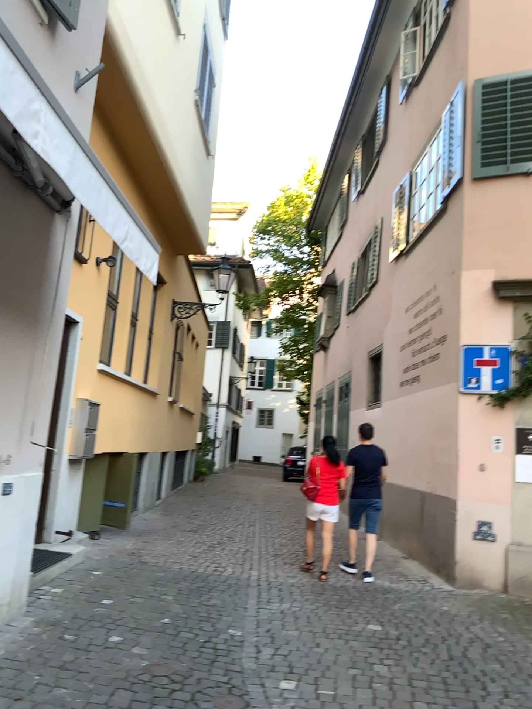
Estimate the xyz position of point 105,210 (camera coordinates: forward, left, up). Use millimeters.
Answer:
(3139, 849, 726)

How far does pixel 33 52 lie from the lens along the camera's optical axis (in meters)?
3.93

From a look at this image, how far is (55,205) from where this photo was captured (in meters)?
4.28

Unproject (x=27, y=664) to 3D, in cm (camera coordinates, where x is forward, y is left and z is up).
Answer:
(336, 135, -181)

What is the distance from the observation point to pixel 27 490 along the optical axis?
417 centimetres

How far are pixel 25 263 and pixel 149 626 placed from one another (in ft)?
8.85

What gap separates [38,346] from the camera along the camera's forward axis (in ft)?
13.5

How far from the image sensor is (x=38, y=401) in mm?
4191

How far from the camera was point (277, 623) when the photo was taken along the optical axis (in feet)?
15.1

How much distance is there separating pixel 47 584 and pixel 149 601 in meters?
0.85

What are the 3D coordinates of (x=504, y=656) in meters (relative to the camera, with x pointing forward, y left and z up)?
(4.38, -1.78, -2.30)

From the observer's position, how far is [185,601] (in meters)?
4.91

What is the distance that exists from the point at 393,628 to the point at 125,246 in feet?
11.9

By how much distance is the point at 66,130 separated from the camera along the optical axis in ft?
8.12

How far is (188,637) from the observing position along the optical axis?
13.6 ft
